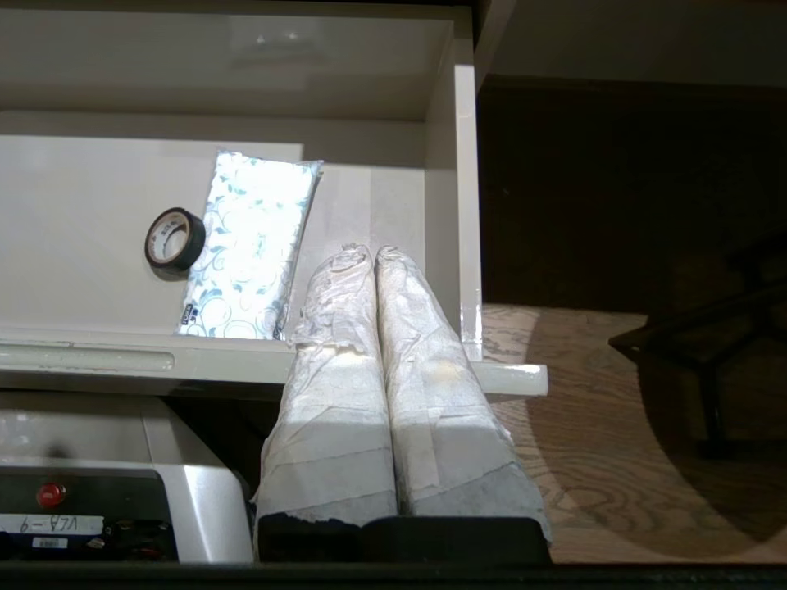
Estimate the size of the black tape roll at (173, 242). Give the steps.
Real size ≈ 6.1 cm
Edge pixels: (161, 268), (189, 212)
Apparent size = √((189 − 161)² + (268 − 212)²) = 63 px
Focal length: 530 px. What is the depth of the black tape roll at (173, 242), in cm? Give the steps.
Distance = focal length × real size / apparent size = 530 × 6.1 / 63 = 51.3 cm
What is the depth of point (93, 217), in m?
0.55
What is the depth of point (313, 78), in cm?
50.6
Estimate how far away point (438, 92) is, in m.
0.48
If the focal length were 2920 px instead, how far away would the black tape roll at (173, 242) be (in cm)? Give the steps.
Distance = focal length × real size / apparent size = 2920 × 6.1 / 63 = 282.7 cm
